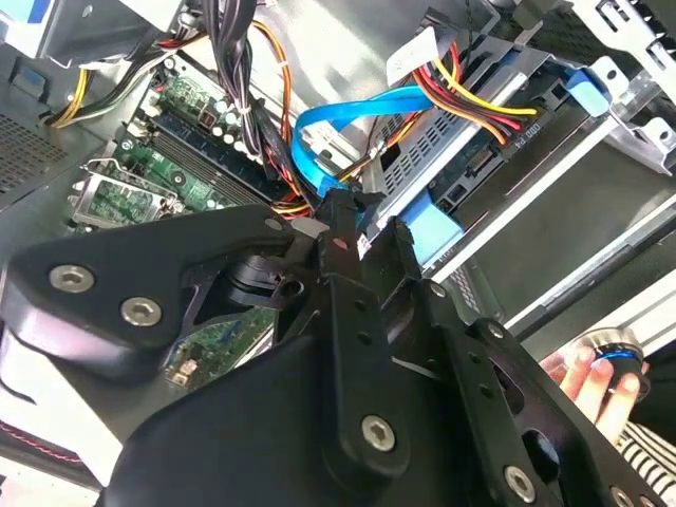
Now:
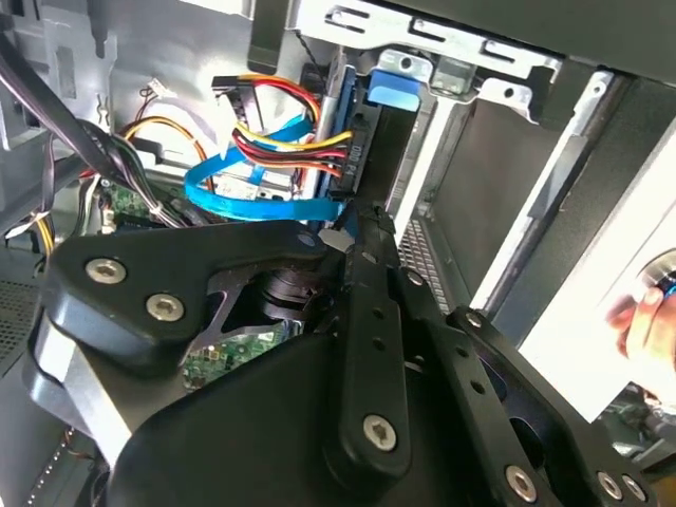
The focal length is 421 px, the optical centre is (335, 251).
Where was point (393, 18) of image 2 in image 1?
[643, 31]
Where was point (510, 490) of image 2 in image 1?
on the gripper
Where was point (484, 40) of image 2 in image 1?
out of view
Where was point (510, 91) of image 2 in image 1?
[665, 134]
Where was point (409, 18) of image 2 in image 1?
[654, 37]
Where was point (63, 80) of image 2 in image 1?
out of view
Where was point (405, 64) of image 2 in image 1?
[610, 75]
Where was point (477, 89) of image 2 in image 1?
[645, 122]
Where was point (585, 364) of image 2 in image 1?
hidden
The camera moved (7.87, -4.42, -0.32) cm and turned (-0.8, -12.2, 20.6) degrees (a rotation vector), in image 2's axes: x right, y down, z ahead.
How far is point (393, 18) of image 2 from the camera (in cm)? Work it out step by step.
In image 1: (643, 31)
Lens distortion: small
Corrected for the turn = (643, 31) rotated by (0.8, 12.2, -20.6) degrees = (682, -149)
Parallax in x = 682 - 393 = 289 px
Pixels from centre = 682 - 335 = 347 px
Depth = (focal length * move right - pixels from centre * move ahead) / parallax = (421 * 7.87 - 347 * (-0.32)) / 289 = (3313.27 - (-111.04)) / 289 = 3424.31 / 289 = 11.8 cm
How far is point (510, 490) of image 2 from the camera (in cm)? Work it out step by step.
In image 1: it moves with the camera, so can't triangulate
Depth by eye ~ 6.2 cm
